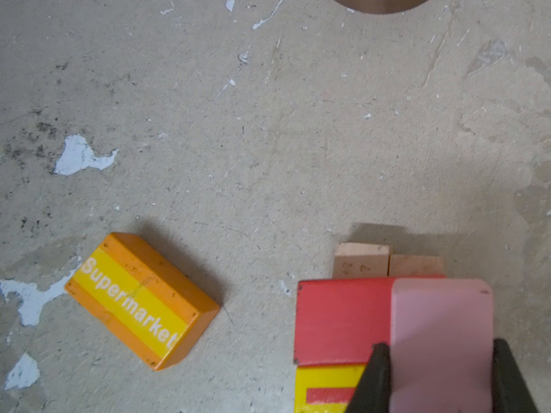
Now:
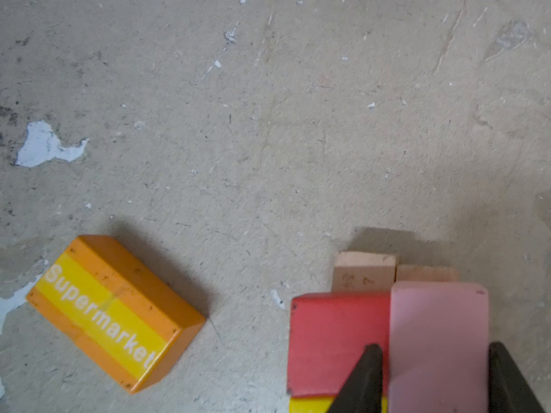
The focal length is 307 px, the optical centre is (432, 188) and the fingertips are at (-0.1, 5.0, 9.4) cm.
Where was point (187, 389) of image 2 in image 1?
[203, 370]
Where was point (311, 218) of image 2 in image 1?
[314, 216]
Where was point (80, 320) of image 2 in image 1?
[112, 306]
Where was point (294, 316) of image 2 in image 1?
[300, 296]
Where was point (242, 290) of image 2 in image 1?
[252, 281]
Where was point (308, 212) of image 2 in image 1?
[311, 210]
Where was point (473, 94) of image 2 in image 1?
[458, 104]
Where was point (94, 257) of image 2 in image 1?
[124, 250]
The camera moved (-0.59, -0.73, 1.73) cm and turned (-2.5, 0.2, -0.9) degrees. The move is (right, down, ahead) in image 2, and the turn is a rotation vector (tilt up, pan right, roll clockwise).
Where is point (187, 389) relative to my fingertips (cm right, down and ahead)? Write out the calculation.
Same point in image 1: (203, 370)
Lens distortion: small
With the camera's turn undone = (203, 370) rotated by (2.5, -0.2, 0.9) degrees = (204, 349)
Parallax in y = 349 - 389 = -40 px
Pixels from centre = 349 - 188 = 161 px
Depth = (focal length × move down - pixels from centre × move ahead) / parallax = (307 × (-0.73) - 161 × 1.73) / (-40) = (-224.11 - 278.53) / (-40) = -502.64 / (-40) = 12.6 cm
Right of the camera ≈ -10.1 cm
Down from the camera ≈ 7.8 cm
Offset = (right, down, depth) - fingertips = (-10.1, 7.8, 12.6) - (-0.1, 5.0, 9.4) = (-10.0, 2.8, 3.2) cm
Is that point where the fingertips would close? no
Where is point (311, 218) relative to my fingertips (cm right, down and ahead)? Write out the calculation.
Same point in image 1: (314, 216)
Lens distortion: small
With the camera's turn undone = (314, 216) rotated by (2.5, -0.2, 0.9) degrees = (313, 201)
Parallax in y = 201 - 218 = -17 px
Pixels from centre = 201 - 188 = 13 px
Depth = (focal length × move down - pixels from centre × move ahead) / parallax = (307 × (-0.73) - 13 × 1.73) / (-17) = (-224.11 - 22.49) / (-17) = -246.6 / (-17) = 14.5 cm
Right of the camera = (x - centre x) × depth / focal length = (311 - 432) × 14.5 / 307 = -5.7 cm
Down from the camera = (y - centre y) × depth / focal length = (218 - 188) × 14.5 / 307 = 1.4 cm
Offset = (right, down, depth) - fingertips = (-5.7, 1.4, 14.5) - (-0.1, 5.0, 9.4) = (-5.6, -3.6, 5.1) cm
Is that point where the fingertips would close? no
